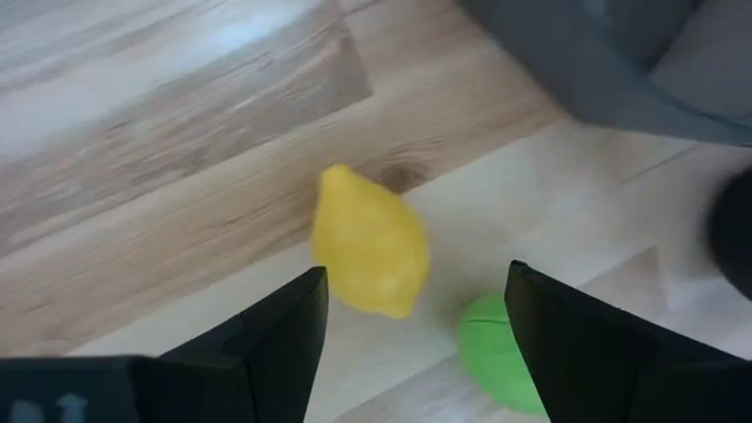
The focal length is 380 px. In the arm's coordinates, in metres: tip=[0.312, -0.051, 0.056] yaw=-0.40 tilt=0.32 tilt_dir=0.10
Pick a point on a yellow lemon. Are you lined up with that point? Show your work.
Yellow lemon: at (367, 240)
Going straight down, the gripper lands at: (388, 256)
Gap right in the picture ~ -0.007 m
Gap up in the picture ~ 0.007 m
Picture right, in the arm's axes = (cos(yaw), sin(yaw)) = (cos(-0.40), sin(-0.40)) = (0.921, -0.389)
Picture up, in the arm's axes = (-sin(yaw), cos(yaw)) = (0.389, 0.921)
Move = gap right * picture right + gap up * picture up = -0.007 * (0.921, -0.389) + 0.007 * (0.389, 0.921) = (-0.004, 0.009) m
Target = tip + move = (0.312, -0.051) + (-0.004, 0.009) = (0.308, -0.042) m
Distance to move = sqrt((-0.004)**2 + 0.009**2) = 0.010 m
Lined up (within 0.02 m)? 0.010 < 0.02, so yes
